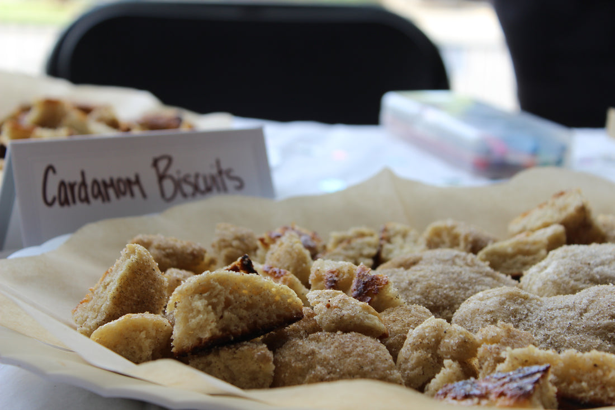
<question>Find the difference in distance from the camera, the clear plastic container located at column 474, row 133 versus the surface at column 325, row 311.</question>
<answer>29.1 centimeters</answer>
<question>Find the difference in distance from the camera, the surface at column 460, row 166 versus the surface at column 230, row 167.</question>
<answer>13.4 centimeters</answer>
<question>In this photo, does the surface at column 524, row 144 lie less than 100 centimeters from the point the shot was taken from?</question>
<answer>yes</answer>
